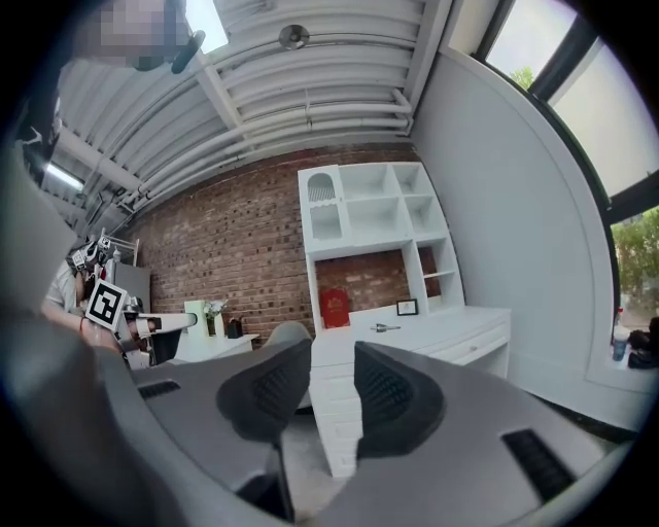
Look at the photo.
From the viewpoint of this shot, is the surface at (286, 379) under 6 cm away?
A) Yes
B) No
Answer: B) No
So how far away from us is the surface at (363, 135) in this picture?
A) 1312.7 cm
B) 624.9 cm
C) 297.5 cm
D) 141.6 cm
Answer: D) 141.6 cm
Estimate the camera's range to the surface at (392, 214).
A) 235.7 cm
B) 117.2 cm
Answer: B) 117.2 cm
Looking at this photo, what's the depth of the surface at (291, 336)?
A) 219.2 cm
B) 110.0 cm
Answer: B) 110.0 cm
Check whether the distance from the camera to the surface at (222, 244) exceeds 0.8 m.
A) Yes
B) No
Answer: A) Yes
